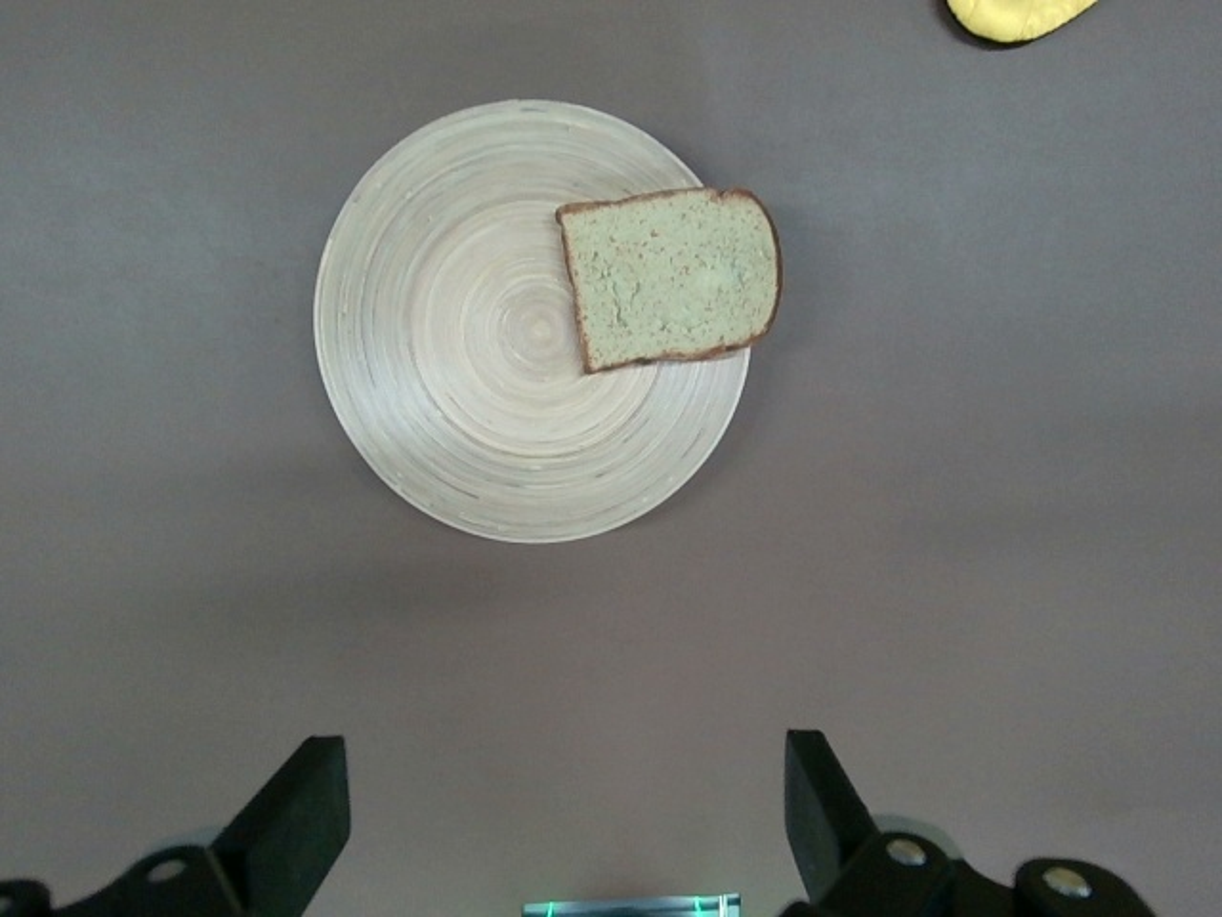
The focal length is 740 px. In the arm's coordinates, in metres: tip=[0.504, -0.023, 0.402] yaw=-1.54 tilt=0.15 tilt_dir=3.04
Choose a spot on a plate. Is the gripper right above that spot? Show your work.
Plate: at (461, 390)
Spot straight below the gripper: (612, 428)
Error right in the image ≈ -0.111 m
Error up in the image ≈ 0.029 m
Image right, in the arm's axes = (cos(yaw), sin(yaw)) = (cos(-1.54), sin(-1.54)) = (0.031, -1.000)
Image up, in the arm's axes = (-sin(yaw), cos(yaw)) = (1.000, 0.031)
Move = error right × image right + error up × image up = -0.111 × (0.031, -1.000) + 0.029 × (1.000, 0.031) = (0.026, 0.112) m
New position = tip + move = (0.504, -0.023) + (0.026, 0.112) = (0.530, 0.089) m
Distance to move = √(0.026² + 0.112²) = 0.115 m
Lined up (within 0.02 m)? 0.115 ≥ 0.02, so no
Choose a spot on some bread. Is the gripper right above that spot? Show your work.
Bread: at (673, 268)
Spot straight below the gripper: (612, 428)
Error right in the image ≈ 0.042 m
Error up in the image ≈ 0.113 m
Image right, in the arm's axes = (cos(yaw), sin(yaw)) = (cos(-1.54), sin(-1.54)) = (0.031, -1.000)
Image up, in the arm's axes = (-sin(yaw), cos(yaw)) = (1.000, 0.031)
Move = error right × image right + error up × image up = 0.042 × (0.031, -1.000) + 0.113 × (1.000, 0.031) = (0.114, -0.038) m
New position = tip + move = (0.504, -0.023) + (0.114, -0.038) = (0.618, -0.061) m
Distance to move = √(0.114² + (-0.038)²) = 0.120 m
Lined up (within 0.02 m)? 0.120 ≥ 0.02, so no
